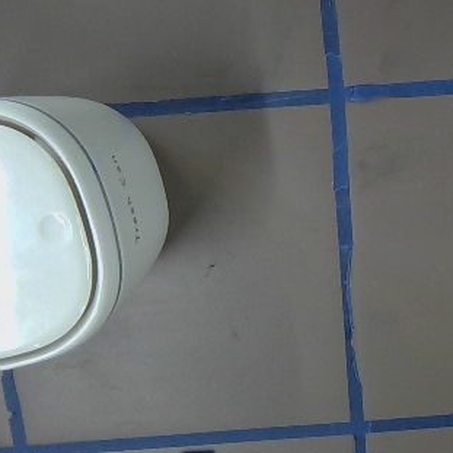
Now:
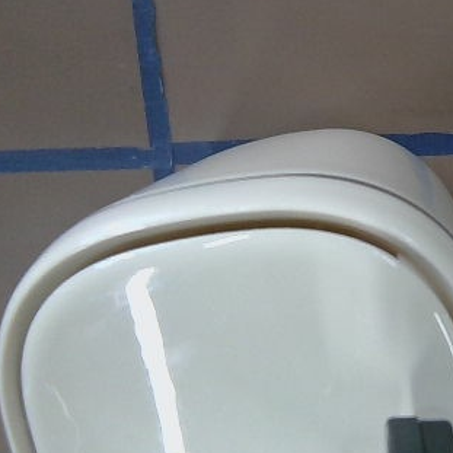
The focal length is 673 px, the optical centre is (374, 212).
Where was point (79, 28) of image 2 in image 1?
out of view
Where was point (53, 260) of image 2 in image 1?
out of view
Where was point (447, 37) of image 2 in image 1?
[143, 40]
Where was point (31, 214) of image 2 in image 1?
out of view
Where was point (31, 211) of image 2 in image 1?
out of view
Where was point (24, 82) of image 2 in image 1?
out of view
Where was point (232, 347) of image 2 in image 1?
out of view
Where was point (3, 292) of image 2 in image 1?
out of view
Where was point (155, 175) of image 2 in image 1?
out of view
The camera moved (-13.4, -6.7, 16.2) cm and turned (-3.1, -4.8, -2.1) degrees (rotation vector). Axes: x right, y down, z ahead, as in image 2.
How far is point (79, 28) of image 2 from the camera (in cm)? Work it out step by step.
Same point in image 1: out of view, so can't triangulate
Depth ≈ 27.2 cm
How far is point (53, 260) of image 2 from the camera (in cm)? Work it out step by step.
Same point in image 1: out of view, so can't triangulate
Depth ≈ 15.7 cm
